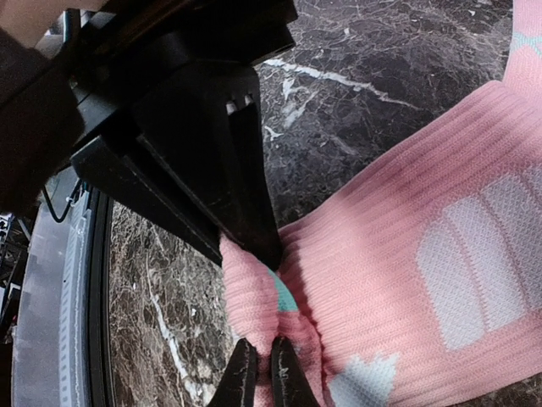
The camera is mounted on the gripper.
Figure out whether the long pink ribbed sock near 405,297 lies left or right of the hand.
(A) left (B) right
(B) right
